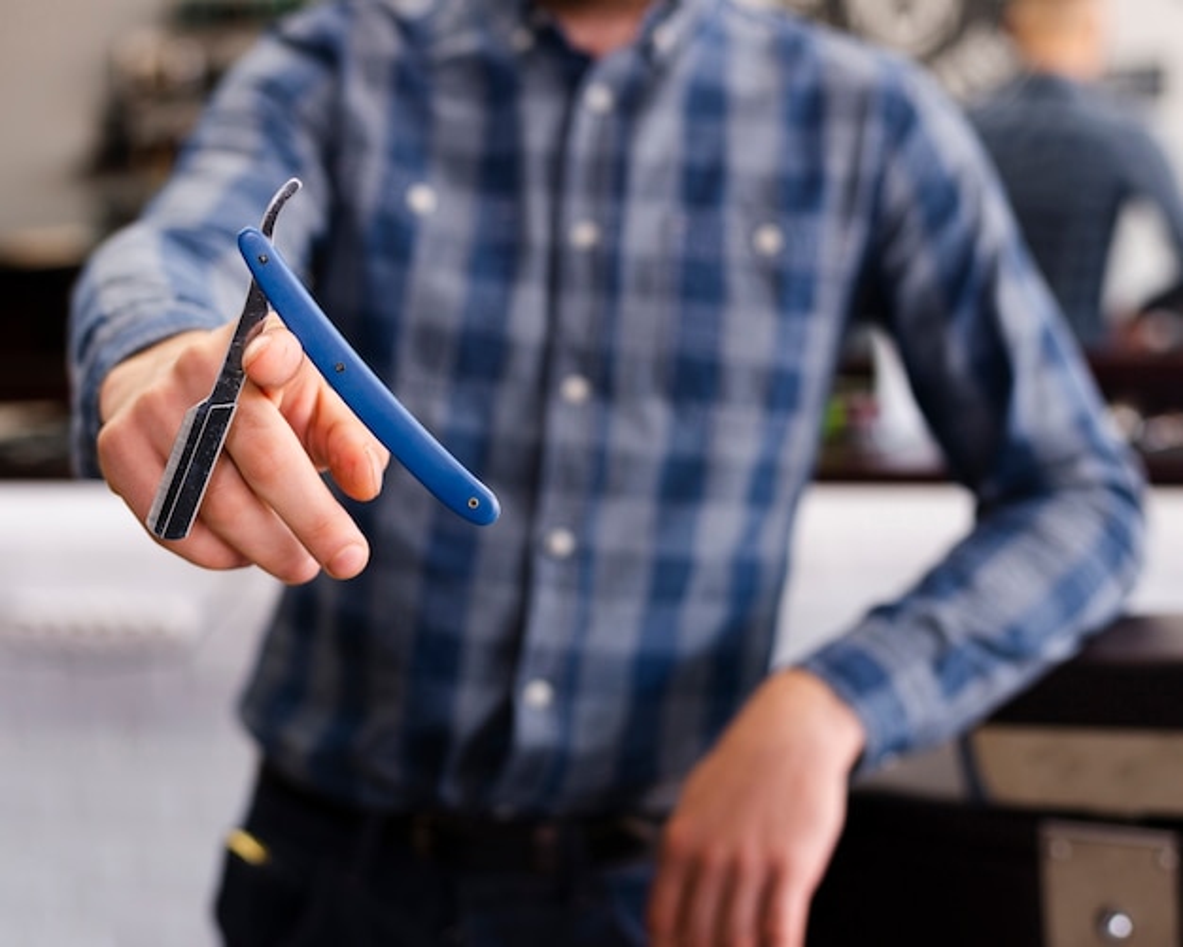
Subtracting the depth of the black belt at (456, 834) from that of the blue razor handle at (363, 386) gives -1.8 ft.
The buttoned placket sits 4.5 ft from the camera.
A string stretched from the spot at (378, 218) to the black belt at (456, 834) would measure 1.3 ft.
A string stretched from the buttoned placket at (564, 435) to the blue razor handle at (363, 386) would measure 1.9 ft.
